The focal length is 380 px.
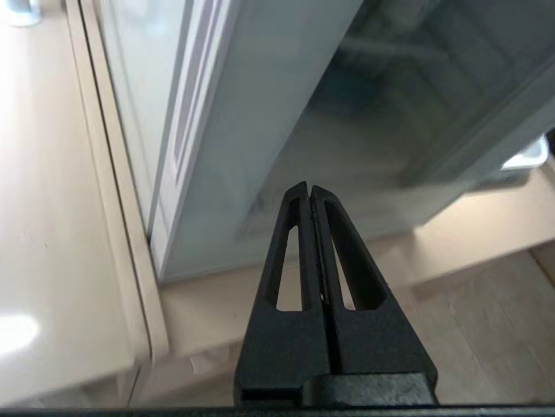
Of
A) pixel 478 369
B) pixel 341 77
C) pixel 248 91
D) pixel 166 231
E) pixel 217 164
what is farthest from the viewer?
pixel 478 369

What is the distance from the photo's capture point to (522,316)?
168.0 cm

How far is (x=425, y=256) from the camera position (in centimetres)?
53.5

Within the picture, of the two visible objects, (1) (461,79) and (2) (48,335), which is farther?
(1) (461,79)

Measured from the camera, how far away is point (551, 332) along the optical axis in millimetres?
1698

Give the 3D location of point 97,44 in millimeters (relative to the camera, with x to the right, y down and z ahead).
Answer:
(-242, -221, 504)

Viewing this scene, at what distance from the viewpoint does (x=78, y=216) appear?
15.36 inches

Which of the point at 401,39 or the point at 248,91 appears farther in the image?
the point at 401,39

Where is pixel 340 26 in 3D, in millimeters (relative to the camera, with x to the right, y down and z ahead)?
(29, -83, 172)

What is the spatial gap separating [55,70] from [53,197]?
199 mm

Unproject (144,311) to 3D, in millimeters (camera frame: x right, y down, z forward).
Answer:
(-123, 94, 342)

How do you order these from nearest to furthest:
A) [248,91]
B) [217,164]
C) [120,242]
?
1. [248,91]
2. [217,164]
3. [120,242]

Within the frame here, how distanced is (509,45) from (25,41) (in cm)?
57.3

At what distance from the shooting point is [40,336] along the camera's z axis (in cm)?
32.0

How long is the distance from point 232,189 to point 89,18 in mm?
432

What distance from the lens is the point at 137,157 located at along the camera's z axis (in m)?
0.389

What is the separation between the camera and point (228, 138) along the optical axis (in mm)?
213

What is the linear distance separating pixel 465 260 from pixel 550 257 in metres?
1.663

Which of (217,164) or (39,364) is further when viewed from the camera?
(39,364)

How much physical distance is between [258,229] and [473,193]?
480mm

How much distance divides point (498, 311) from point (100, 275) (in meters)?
1.768

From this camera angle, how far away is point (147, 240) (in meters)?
0.384

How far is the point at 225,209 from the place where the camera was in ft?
0.942
